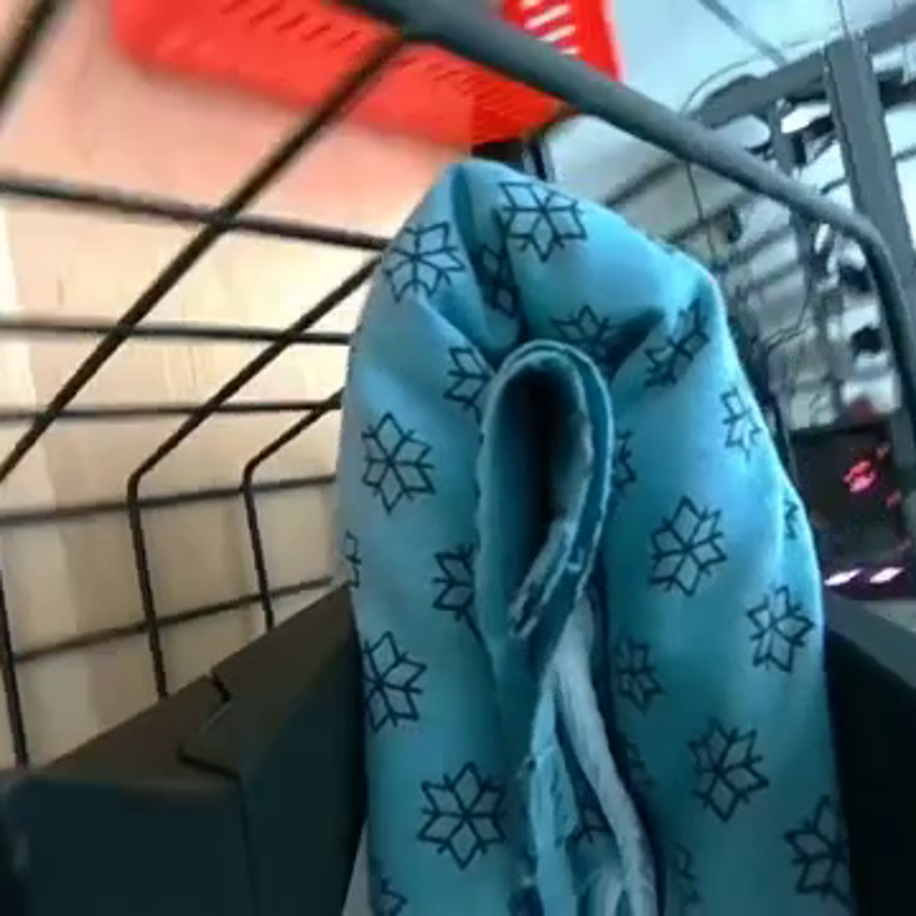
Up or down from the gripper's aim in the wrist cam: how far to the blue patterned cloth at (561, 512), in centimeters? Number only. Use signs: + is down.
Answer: -2.3
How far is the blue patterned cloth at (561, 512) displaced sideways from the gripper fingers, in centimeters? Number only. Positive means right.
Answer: -0.3
